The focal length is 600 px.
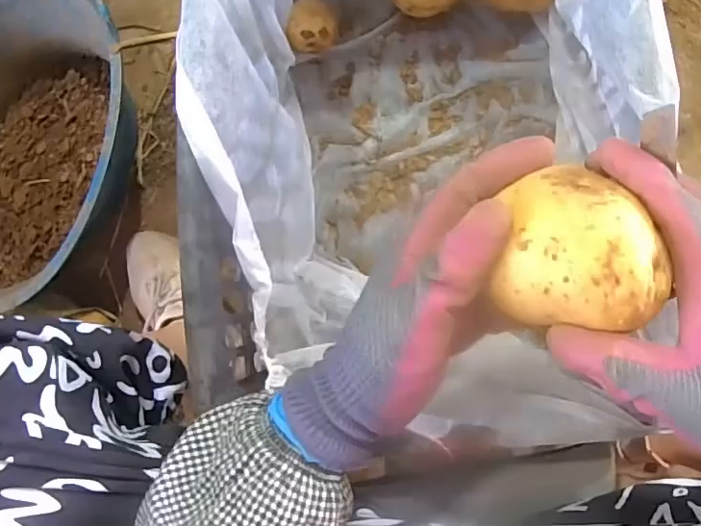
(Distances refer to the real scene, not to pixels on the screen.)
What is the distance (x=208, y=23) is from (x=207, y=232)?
0.509ft

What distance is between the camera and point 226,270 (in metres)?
0.439

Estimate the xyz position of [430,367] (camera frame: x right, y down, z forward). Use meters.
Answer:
(0.033, 0.044, 0.246)

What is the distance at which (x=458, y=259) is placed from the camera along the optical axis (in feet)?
0.772

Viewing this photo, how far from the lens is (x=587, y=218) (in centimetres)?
21.7

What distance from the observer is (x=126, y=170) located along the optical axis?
721 millimetres

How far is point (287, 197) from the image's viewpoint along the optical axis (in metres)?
0.563

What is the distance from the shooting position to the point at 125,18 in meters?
0.777

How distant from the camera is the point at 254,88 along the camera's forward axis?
467mm

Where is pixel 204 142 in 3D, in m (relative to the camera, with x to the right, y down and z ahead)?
(-0.107, -0.087, 0.415)

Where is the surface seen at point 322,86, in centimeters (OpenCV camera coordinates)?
(-3.9, -20.2, 66.5)

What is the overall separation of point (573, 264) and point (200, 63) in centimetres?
31.6

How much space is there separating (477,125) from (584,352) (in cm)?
44.7

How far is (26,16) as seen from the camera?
26.21 inches

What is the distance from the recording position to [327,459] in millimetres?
269
